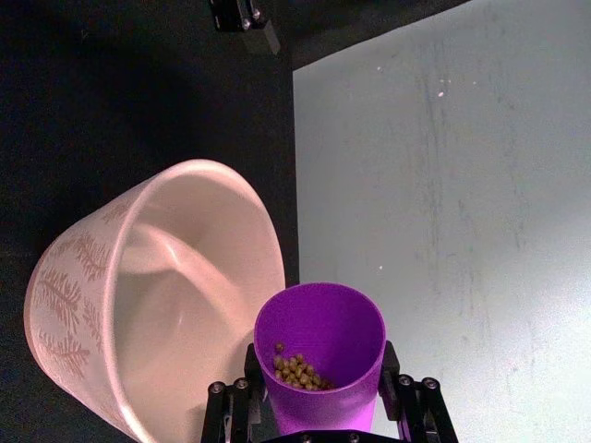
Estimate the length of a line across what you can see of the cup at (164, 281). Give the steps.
Actual span ≈ 12.2 cm
Opposite edges: (83, 403), (237, 174)
Apparent span = √((237 − 83)² + (403 − 174)²) = 276 px
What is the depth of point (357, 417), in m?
0.141
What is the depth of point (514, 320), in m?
0.596
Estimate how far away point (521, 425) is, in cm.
57.5
